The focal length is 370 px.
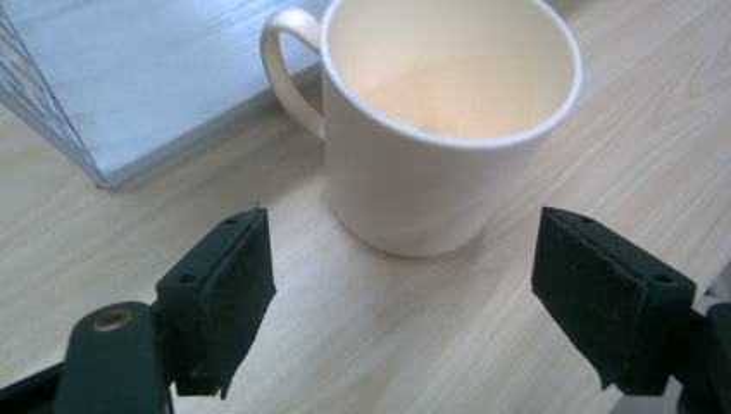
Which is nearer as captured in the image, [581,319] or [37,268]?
[581,319]

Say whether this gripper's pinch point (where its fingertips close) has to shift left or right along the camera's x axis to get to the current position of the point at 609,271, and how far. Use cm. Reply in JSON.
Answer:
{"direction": "right", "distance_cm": 3.7}

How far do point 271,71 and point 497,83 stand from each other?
9.6 centimetres

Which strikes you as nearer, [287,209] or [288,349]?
[288,349]

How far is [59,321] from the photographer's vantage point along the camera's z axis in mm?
156

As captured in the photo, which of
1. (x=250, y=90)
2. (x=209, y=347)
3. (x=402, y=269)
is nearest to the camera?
(x=209, y=347)

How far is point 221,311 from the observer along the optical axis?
7.1cm

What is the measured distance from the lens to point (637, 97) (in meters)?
0.24

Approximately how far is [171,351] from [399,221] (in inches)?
3.78

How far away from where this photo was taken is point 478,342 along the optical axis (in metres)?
0.16

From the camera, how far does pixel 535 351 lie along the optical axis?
16.3 centimetres

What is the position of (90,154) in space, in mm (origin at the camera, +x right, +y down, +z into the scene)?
(-131, -25, 177)

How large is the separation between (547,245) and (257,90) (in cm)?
16.6

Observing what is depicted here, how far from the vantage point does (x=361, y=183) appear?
0.14m

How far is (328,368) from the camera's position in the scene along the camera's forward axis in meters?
0.15

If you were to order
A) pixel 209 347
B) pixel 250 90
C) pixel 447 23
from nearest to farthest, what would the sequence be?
pixel 209 347
pixel 447 23
pixel 250 90

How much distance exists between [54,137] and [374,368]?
159 mm

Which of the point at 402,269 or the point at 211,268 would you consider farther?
the point at 402,269

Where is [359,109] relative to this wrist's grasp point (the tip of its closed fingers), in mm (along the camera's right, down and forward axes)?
(-12, -34, -9)

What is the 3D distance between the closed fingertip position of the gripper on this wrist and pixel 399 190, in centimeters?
1.9

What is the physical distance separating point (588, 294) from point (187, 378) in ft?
0.27

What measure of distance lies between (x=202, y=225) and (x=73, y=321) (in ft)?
0.21

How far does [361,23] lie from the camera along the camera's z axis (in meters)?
0.14

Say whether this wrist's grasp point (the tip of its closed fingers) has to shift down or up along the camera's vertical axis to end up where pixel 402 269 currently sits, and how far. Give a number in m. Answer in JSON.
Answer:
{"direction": "down", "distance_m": 0.023}

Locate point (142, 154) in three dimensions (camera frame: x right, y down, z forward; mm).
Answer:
(-107, -25, 179)

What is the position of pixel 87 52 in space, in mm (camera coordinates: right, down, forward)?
(-155, -86, 207)

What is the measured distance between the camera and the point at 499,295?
173 mm
